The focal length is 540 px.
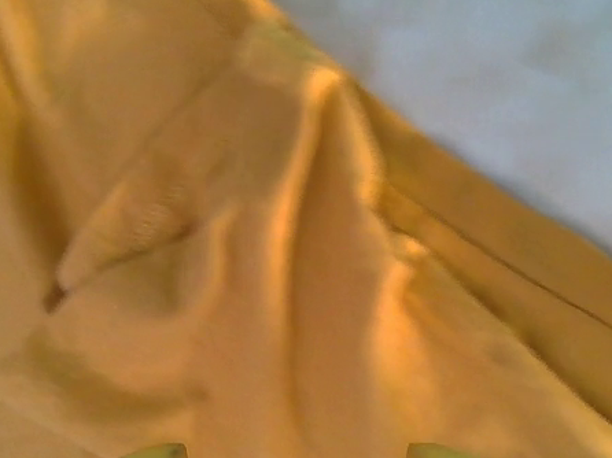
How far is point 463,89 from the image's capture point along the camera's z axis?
150mm

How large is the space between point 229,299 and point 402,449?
74 millimetres

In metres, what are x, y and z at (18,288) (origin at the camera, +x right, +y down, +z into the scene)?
(-0.128, 0.026, 0.234)

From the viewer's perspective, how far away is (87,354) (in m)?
0.190

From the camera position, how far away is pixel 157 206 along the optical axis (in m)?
0.192

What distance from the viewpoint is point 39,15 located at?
8.25 inches

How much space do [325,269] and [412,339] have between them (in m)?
0.033

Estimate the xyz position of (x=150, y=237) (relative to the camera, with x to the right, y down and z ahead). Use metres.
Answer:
(-0.056, 0.003, 0.193)

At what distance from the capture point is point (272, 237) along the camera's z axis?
17.2 centimetres

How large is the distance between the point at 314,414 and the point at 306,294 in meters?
0.040

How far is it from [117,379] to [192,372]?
28mm

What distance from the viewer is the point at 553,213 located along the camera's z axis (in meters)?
0.144

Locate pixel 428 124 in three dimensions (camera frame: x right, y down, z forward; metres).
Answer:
(0.034, -0.029, 0.154)

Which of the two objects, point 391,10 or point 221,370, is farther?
point 221,370

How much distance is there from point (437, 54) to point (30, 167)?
164 mm

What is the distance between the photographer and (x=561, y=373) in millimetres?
145

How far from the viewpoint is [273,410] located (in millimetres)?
180

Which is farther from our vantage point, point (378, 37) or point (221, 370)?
point (221, 370)

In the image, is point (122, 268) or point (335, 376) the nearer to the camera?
point (335, 376)

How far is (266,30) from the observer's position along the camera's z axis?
0.167 meters

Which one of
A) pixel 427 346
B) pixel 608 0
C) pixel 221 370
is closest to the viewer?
pixel 608 0

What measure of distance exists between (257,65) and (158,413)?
0.128 metres

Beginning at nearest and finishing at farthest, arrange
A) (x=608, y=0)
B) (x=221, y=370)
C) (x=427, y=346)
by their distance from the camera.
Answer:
(x=608, y=0)
(x=427, y=346)
(x=221, y=370)
